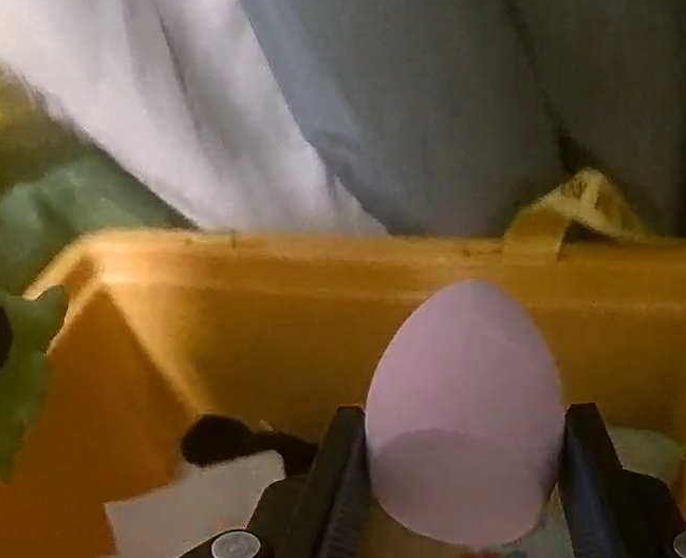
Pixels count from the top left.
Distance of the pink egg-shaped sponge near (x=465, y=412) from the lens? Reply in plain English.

The z-distance from the camera to the pink egg-shaped sponge near (x=465, y=412) is 10 cm.

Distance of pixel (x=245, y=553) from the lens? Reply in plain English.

The z-distance from the camera to pixel (x=245, y=553) is 8 cm.

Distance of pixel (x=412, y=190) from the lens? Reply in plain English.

The z-distance from the camera to pixel (x=412, y=190) is 25 cm.

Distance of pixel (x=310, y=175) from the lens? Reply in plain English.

The z-distance from the camera to pixel (x=310, y=175) is 34 cm.

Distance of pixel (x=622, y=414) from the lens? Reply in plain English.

The z-distance from the camera to pixel (x=622, y=414) is 25 cm.

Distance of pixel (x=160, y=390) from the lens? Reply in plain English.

The z-distance from the camera to pixel (x=160, y=390) is 33 cm.

